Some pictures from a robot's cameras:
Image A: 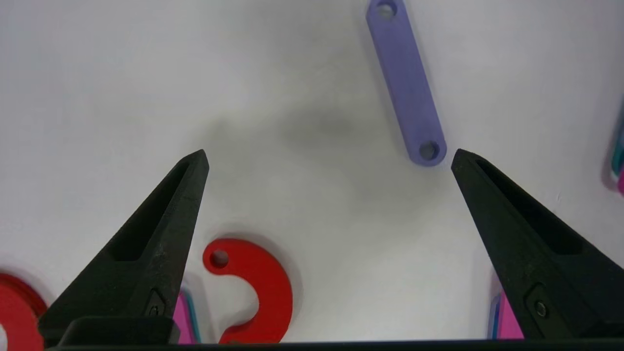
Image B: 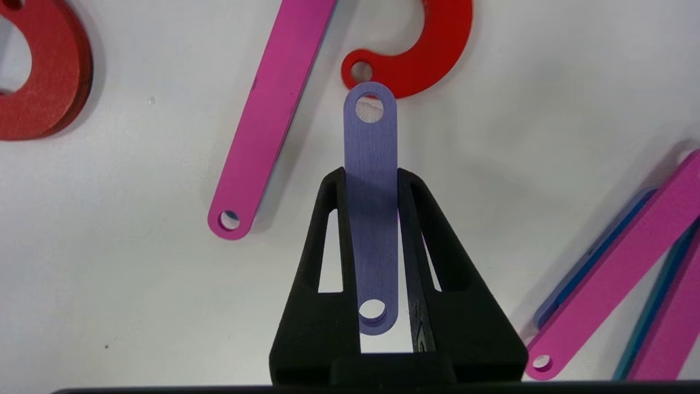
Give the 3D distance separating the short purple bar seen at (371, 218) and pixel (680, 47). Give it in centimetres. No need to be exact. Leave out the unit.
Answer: 16
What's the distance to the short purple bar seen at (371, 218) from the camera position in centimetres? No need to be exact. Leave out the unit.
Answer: 12
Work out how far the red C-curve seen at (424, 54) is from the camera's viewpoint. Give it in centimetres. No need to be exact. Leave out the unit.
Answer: 15
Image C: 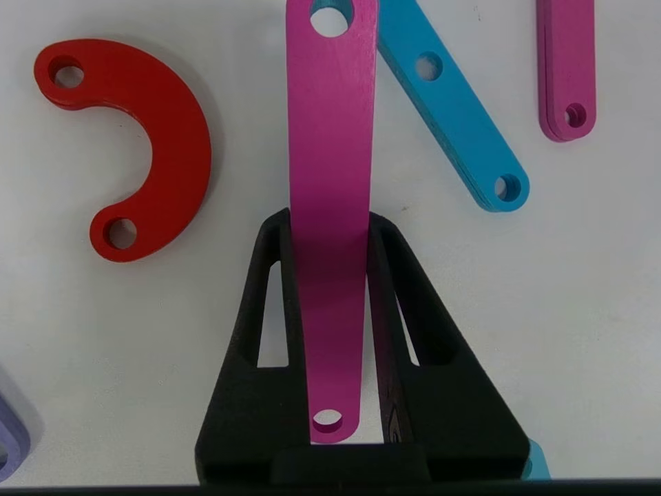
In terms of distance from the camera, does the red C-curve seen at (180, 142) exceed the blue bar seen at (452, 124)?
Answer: nope
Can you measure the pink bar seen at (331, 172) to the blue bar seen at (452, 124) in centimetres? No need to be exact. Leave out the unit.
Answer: 6
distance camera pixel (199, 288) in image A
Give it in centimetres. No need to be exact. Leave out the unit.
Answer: 17
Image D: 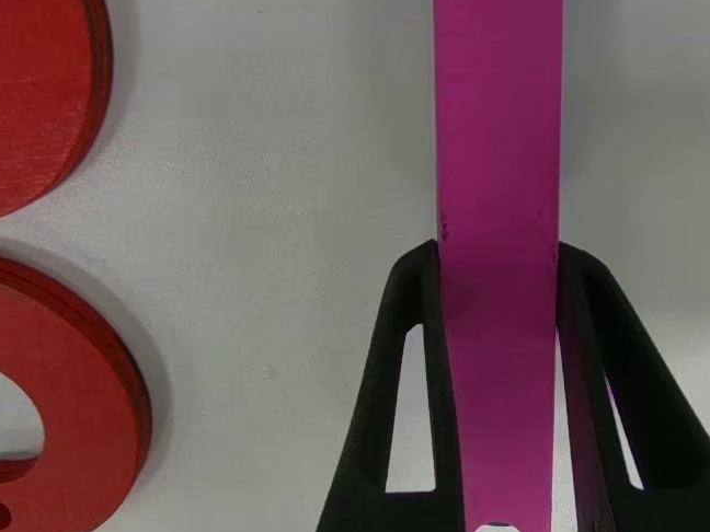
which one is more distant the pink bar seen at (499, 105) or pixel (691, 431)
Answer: pink bar seen at (499, 105)
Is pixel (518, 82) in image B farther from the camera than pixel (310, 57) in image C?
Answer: yep
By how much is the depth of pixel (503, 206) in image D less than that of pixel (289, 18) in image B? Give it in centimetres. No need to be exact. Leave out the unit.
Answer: 3
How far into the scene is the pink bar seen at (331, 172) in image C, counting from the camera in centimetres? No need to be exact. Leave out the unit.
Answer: 11
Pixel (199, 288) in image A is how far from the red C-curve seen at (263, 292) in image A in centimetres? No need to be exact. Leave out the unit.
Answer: 4
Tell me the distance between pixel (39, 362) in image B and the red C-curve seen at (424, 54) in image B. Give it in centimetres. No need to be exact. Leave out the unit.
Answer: 24
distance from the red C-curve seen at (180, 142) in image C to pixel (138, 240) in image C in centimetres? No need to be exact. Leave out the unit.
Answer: 3
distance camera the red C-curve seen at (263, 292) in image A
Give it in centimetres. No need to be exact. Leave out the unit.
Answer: 17
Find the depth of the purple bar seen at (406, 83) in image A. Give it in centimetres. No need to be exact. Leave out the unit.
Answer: 15
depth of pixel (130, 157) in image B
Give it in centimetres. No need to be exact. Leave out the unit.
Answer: 16
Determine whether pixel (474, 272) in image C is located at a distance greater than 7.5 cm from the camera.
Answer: yep
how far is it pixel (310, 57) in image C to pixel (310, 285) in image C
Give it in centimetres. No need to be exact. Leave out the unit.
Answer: 6
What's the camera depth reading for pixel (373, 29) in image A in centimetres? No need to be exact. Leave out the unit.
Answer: 15
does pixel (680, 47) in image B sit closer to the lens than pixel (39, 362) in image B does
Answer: yep
